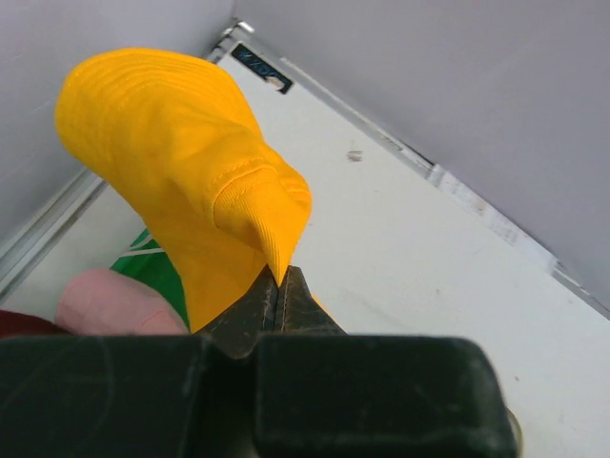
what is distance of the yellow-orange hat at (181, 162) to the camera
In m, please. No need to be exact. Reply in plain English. Relative to the camera, the yellow-orange hat at (181, 162) sits at a depth of 0.16 metres.
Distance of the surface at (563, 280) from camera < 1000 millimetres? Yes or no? Yes
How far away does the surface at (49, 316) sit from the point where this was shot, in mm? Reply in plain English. The surface at (49, 316) appears at a camera distance of 448 millimetres.
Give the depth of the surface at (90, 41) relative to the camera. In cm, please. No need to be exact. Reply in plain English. Along the camera's viewing axis, the surface at (90, 41) is 36 centimetres out.
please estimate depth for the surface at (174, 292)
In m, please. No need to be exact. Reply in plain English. The surface at (174, 292) has a depth from the camera of 0.49 metres.
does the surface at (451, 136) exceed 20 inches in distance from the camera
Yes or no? Yes
